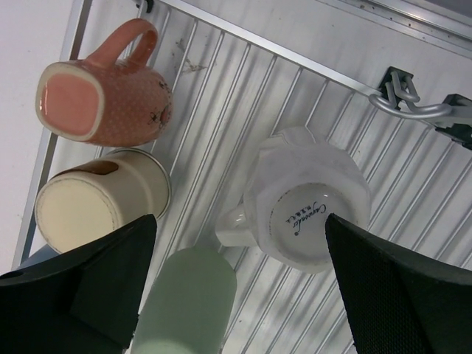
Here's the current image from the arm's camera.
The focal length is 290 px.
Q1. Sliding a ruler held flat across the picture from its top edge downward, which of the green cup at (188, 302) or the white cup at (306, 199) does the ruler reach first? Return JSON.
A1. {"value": "the white cup"}

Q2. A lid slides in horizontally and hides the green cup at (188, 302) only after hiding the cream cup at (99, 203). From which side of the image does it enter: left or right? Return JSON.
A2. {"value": "left"}

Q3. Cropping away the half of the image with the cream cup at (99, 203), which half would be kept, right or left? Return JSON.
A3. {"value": "right"}

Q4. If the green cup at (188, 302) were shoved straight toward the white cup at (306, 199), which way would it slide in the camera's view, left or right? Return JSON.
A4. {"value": "right"}

